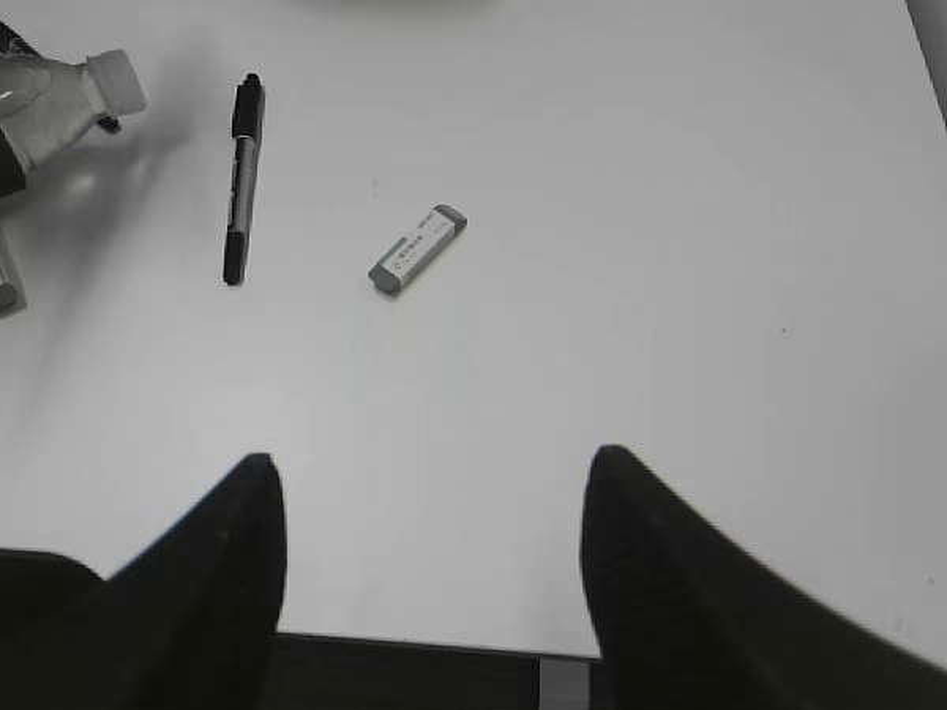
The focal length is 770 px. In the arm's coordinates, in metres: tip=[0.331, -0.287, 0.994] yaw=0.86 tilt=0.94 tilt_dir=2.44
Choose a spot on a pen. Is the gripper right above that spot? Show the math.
Pen: at (247, 119)
Where the gripper would land: (442, 675)
Offset right in the picture ≈ -0.103 m
Offset up in the picture ≈ 0.285 m
Picture right, in the arm's axes = (cos(yaw), sin(yaw)) = (cos(0.86), sin(0.86)) = (0.652, 0.758)
Picture up, in the arm's axes = (-sin(yaw), cos(yaw)) = (-0.758, 0.652)
Move = offset right · picture right + offset up · picture up = -0.103 · (0.652, 0.758) + 0.285 · (-0.758, 0.652) = (-0.283, 0.108) m
Goal = tip + move = (0.331, -0.287) + (-0.283, 0.108) = (0.048, -0.179) m
Distance to move = √((-0.283)² + 0.108²) = 0.303 m
Lined up (within 0.02 m)? 0.303 ≥ 0.02, so no
